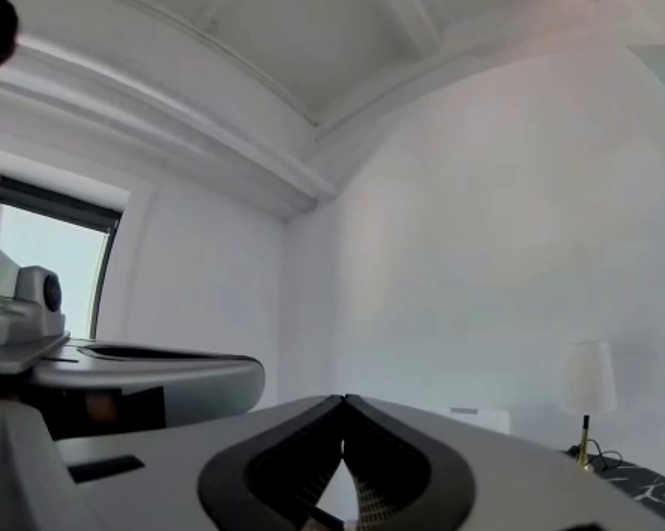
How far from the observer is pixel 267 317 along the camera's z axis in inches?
58.92

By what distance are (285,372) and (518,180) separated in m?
1.620

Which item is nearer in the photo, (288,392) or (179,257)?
(179,257)

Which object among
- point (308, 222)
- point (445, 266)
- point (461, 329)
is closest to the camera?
point (461, 329)

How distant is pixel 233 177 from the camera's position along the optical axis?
1.309 m

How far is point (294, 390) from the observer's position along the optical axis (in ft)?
4.197

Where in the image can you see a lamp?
(589,377)

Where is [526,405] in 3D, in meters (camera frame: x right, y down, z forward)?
(0.645, 0.461, 0.521)

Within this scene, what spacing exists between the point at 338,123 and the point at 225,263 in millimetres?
1525

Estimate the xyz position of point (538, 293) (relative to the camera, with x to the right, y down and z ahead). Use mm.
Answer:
(705, 83, 603)

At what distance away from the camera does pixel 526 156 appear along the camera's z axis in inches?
28.21

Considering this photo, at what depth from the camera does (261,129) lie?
173.1cm

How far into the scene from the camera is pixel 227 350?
1.252 metres

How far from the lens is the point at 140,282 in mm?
999

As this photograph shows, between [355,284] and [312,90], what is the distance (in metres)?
2.020

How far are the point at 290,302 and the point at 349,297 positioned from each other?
0.500 m

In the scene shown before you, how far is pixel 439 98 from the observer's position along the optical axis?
1.082 m

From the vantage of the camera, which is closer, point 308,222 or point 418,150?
point 418,150
